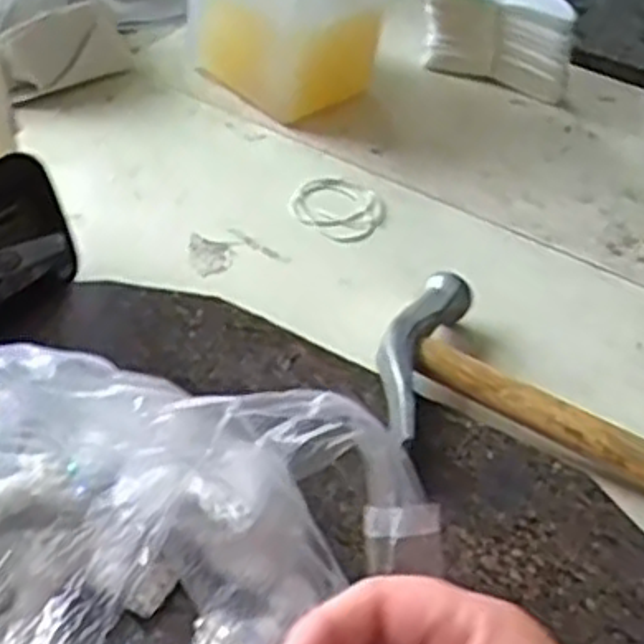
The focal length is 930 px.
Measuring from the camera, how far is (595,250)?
2.081 ft

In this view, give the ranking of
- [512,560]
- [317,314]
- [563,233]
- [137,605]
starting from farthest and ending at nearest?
[563,233] > [317,314] > [512,560] > [137,605]

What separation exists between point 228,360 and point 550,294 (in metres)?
0.221

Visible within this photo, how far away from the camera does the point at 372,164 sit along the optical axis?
2.172 feet

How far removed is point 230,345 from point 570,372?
19.8cm

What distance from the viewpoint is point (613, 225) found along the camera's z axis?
65.7 centimetres

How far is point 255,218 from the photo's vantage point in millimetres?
593

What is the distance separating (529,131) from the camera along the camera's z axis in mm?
740

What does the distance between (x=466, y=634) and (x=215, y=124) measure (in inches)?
18.51

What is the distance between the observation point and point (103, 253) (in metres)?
0.548

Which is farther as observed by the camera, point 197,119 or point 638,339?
point 197,119

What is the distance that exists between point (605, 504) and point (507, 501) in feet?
0.153

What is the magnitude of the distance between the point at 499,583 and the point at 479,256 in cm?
23.9

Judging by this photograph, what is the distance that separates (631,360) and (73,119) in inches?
15.96

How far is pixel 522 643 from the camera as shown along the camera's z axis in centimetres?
28.6

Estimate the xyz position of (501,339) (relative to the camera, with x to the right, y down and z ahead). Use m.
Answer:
(0.104, 0.010, 0.543)

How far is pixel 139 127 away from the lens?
0.661 metres

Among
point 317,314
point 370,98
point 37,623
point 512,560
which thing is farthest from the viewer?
point 370,98

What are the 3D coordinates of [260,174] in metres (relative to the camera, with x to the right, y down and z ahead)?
(-0.042, -0.100, 0.628)

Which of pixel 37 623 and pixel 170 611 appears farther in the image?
pixel 170 611

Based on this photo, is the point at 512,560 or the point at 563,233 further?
the point at 563,233

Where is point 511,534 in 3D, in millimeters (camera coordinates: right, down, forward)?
(85, 95, 425)

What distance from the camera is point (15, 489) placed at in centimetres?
35.9
